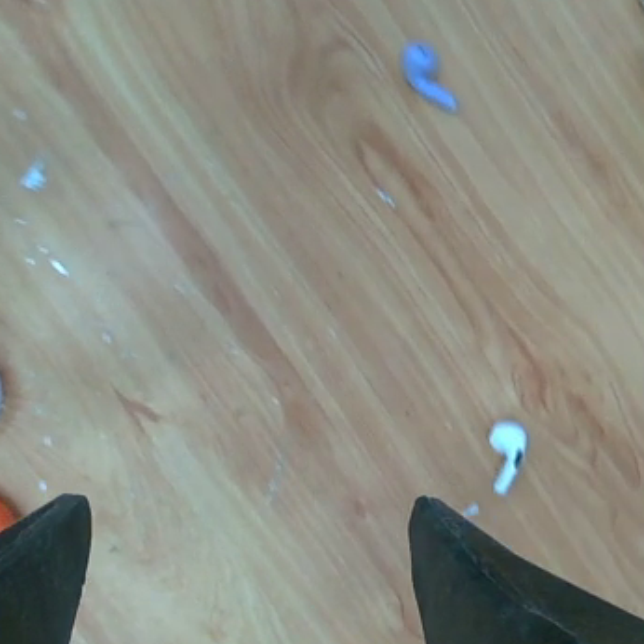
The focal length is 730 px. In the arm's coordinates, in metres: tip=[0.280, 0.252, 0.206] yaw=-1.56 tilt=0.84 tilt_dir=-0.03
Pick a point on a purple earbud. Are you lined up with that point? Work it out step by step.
Purple earbud: at (419, 62)
Spot straight below the gripper: (245, 451)
Offset right in the picture: about 0.077 m
Offset up in the picture: about 0.175 m
Picture right, in the arm's axes = (cos(yaw), sin(yaw)) = (cos(-1.56), sin(-1.56)) = (0.011, -1.000)
Picture up, in the arm's axes = (-sin(yaw), cos(yaw)) = (1.000, 0.011)
Move = offset right * picture right + offset up * picture up = 0.077 * (0.011, -1.000) + 0.175 * (1.000, 0.011) = (0.176, -0.075) m
Goal = tip + move = (0.280, 0.252) + (0.176, -0.075) = (0.456, 0.177) m
Length of the move = sqrt(0.176^2 + (-0.075)^2) = 0.191 m
Lined up (within 0.02 m)? 0.191 >= 0.02, so no
